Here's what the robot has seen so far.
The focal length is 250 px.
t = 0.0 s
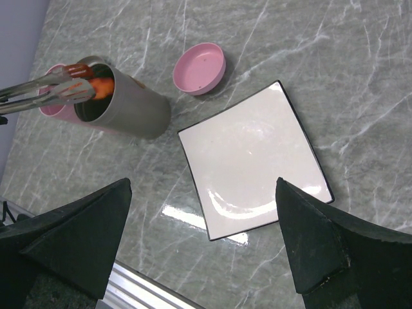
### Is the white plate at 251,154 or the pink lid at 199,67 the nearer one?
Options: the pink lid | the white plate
the white plate

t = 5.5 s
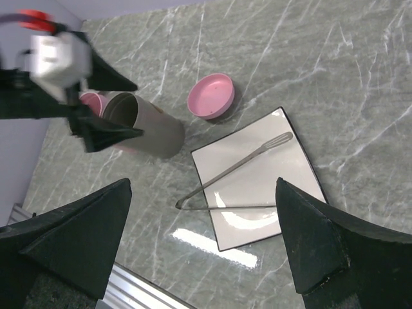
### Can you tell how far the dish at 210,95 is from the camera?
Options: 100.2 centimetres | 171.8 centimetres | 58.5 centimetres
58.5 centimetres

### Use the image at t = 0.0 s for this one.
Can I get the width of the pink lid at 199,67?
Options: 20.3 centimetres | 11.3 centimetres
11.3 centimetres

